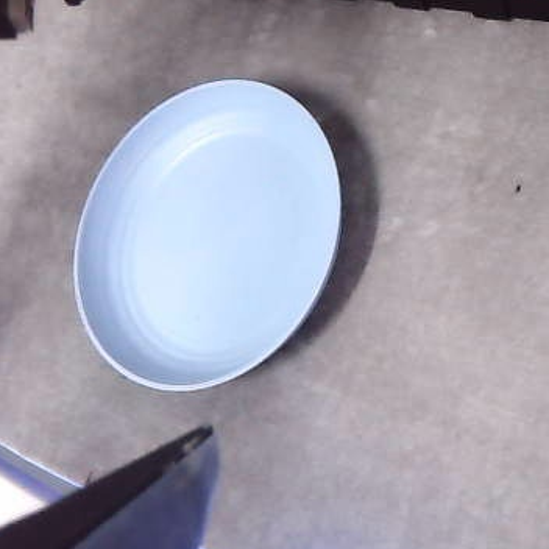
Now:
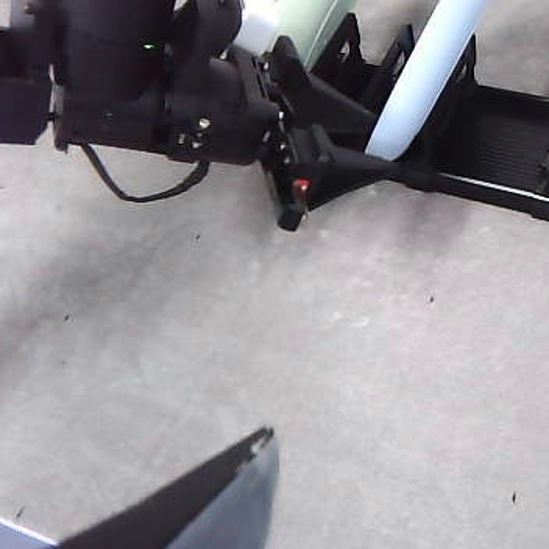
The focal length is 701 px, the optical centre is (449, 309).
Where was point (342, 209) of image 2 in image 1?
[392, 64]
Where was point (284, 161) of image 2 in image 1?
moved
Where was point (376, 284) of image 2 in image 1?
[443, 173]
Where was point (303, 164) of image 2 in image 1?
moved
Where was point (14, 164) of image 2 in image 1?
[23, 55]
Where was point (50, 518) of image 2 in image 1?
hidden
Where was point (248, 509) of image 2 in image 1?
on the gripper
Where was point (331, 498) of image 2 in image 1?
[408, 467]
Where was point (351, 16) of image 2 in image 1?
out of view
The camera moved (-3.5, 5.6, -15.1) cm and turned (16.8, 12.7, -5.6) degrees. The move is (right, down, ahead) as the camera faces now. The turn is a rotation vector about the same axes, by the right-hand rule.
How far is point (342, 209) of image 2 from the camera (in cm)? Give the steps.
In image 1: (392, 64)
Lens distortion: small
Without the rotation = (392, 64) rotated by (-16.8, -12.7, 5.6) degrees = (252, 262)
Disparity in x = 252 - 342 = -90 px
Pixels from centre = 252 - 449 = -197 px
Depth = (focal length * move right - pixels from centre * move ahead) / disparity = (701 * (-3.5) - (-197) * (-15.1)) / (-90) = (-2453.5 - 2974.7) / (-90) = -5428.2 / (-90) = 60.3 cm
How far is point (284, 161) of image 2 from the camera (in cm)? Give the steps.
In image 1: it moved, so can't triangulate
Depth ~ 43.4 cm
